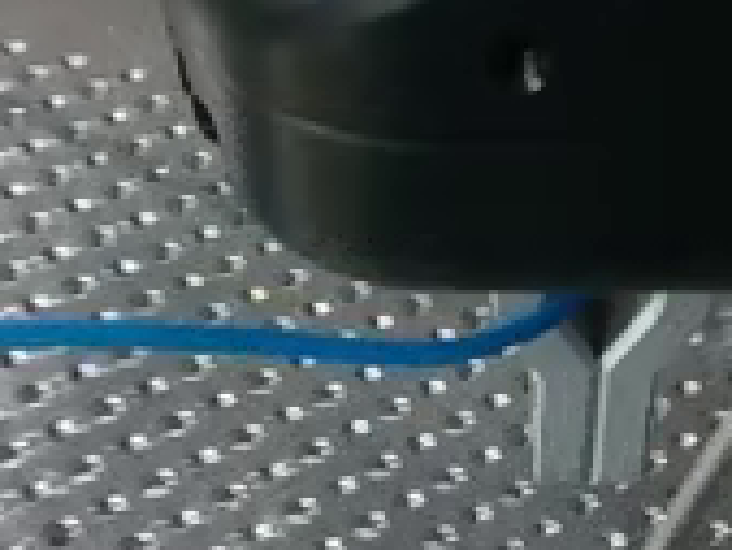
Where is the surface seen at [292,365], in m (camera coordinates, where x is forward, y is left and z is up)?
(0.396, 0.022, -0.027)

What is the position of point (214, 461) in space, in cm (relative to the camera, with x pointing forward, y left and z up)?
(37.6, 4.3, -5.3)

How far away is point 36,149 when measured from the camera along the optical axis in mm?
443

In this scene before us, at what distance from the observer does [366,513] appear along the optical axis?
14.49 inches

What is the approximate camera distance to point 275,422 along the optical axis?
0.383 m

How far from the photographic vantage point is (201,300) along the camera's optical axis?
408 millimetres

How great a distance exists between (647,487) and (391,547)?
0.080 meters

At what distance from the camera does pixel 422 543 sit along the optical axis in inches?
14.33

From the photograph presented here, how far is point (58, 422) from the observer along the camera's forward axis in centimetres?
37.8

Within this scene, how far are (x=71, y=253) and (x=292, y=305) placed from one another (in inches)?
2.72

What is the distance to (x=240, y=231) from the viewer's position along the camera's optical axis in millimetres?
428

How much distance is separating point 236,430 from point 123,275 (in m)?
0.067

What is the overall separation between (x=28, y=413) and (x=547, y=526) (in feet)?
0.493

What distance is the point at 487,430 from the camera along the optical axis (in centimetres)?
38.9

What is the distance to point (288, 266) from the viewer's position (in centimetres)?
42.0

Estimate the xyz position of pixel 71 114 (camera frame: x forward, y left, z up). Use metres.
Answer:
(0.452, 0.096, 0.052)
